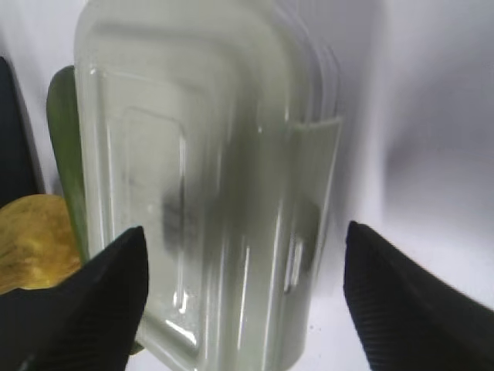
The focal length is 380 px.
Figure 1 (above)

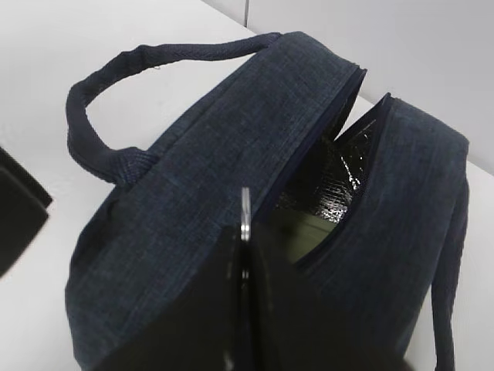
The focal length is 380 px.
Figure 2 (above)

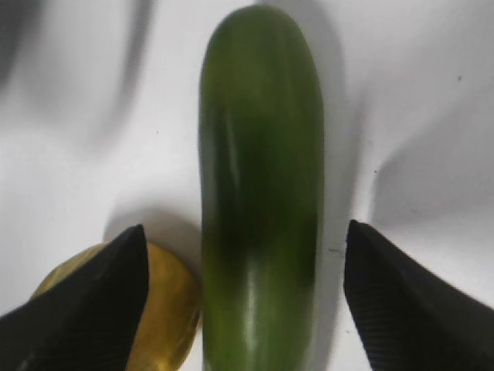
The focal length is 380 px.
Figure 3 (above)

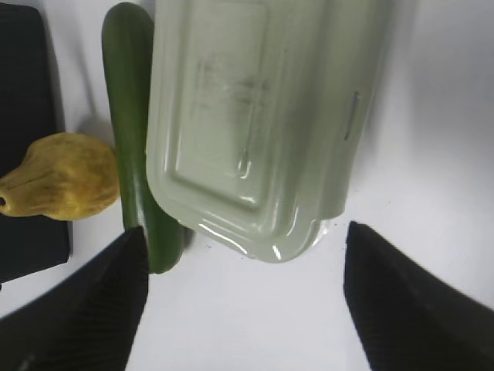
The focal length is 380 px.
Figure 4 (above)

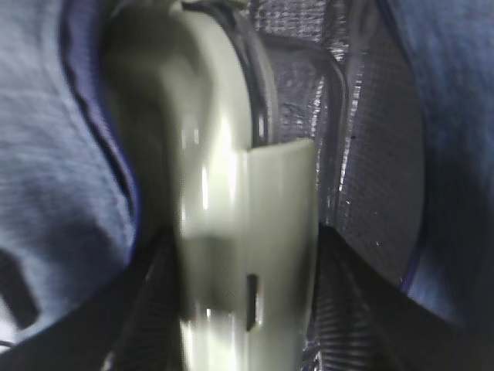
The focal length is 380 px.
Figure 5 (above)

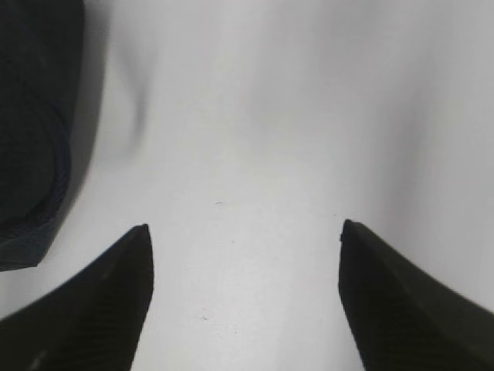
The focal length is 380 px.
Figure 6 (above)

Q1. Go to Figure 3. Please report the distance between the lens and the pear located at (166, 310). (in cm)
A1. It's 14.4 cm away.

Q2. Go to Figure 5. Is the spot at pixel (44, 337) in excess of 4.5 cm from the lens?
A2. yes

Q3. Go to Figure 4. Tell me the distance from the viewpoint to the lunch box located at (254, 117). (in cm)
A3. 15.3 cm or so.

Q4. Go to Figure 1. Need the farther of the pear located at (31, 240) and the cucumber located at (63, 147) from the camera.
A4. My answer is the pear.

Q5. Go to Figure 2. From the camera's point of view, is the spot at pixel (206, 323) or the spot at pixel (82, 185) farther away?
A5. The more distant is the spot at pixel (82, 185).

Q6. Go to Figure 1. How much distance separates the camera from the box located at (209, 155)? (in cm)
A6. Estimated at 10.6 cm.

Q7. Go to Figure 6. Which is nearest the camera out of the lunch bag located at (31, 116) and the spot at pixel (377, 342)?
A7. Closer: the spot at pixel (377, 342)

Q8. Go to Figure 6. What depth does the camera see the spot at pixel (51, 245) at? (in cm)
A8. Somewhere near 34.1 cm.

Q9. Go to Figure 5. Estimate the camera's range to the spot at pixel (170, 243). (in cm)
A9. Estimated at 10.1 cm.

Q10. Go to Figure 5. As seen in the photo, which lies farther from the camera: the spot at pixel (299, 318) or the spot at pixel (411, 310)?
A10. Looks like the spot at pixel (299, 318).

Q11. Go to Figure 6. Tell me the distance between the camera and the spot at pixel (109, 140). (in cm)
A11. It's 33.3 cm away.

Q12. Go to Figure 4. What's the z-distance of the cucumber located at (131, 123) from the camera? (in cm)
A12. Depth: 23.2 cm.

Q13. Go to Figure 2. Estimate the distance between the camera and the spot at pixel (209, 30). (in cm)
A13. Depth: 55.4 cm.

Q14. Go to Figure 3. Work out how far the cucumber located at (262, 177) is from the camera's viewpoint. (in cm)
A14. It's roughly 10.9 cm from the lens.

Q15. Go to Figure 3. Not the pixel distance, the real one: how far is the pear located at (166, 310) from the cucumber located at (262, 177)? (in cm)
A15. Best guess: 7.1 cm.

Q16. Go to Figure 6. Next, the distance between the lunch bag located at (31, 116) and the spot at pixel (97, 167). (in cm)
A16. Close to 7.7 cm.

